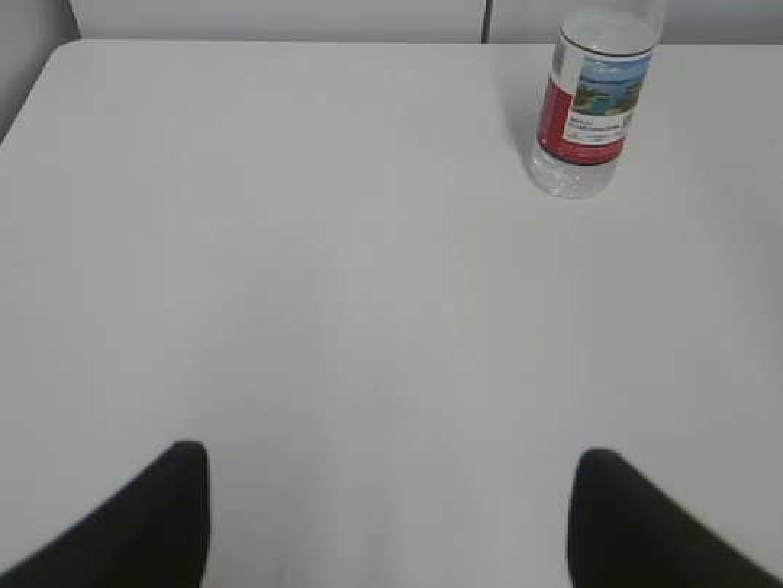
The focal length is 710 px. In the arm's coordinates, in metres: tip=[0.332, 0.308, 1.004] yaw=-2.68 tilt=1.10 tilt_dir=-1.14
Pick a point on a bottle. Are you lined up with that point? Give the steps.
Bottle: pixel (608, 41)
Spot straight below the gripper: below the image
Error right in the image ~ 0.147 m
Error up in the image ~ 0.384 m
Image right, in the arm's axes = (cos(yaw), sin(yaw)) = (cos(-2.68), sin(-2.68)) = (-0.895, -0.445)
Image up, in the arm's axes = (-sin(yaw), cos(yaw)) = (0.445, -0.895)
Move = error right * image right + error up * image up = 0.147 * (-0.895, -0.445) + 0.384 * (0.445, -0.895) = (0.039, -0.409) m
Target = tip + move = (0.332, 0.308) + (0.039, -0.409) = (0.371, -0.101) m
Distance to move = sqrt(0.039**2 + (-0.409)**2) = 0.411 m
Lined up (within 0.02 m)? 0.411 >= 0.02, so no
